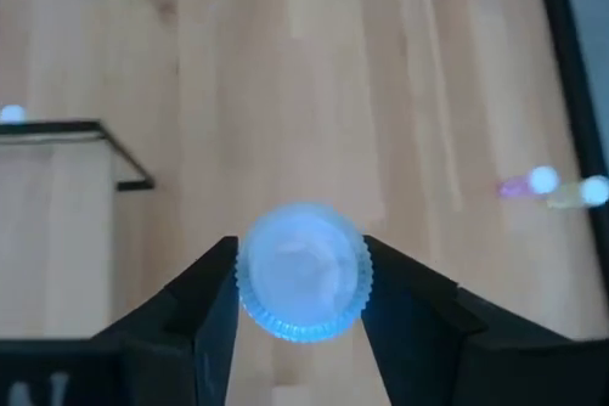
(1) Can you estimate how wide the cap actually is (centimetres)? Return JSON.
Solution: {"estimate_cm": 3.0}
